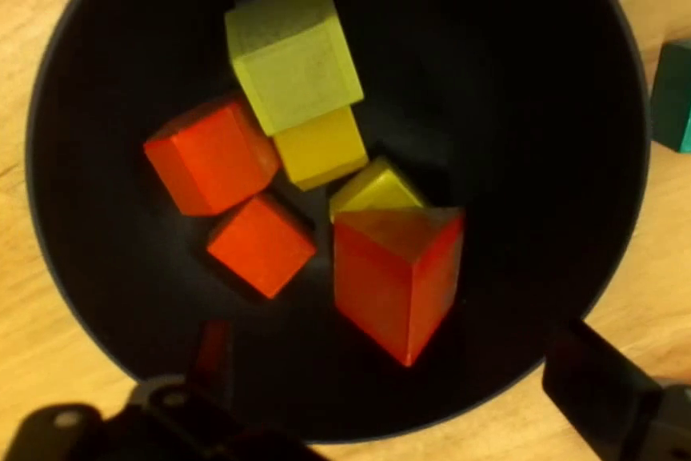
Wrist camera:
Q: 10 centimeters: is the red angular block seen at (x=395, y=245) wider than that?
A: Nope.
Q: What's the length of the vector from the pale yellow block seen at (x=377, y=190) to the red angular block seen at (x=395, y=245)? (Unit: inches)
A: Looks like 1.1 inches.
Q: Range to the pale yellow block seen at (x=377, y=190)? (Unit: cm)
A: I'd say 20.6 centimeters.
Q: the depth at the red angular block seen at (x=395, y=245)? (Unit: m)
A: Roughly 0.186 meters from the viewpoint.
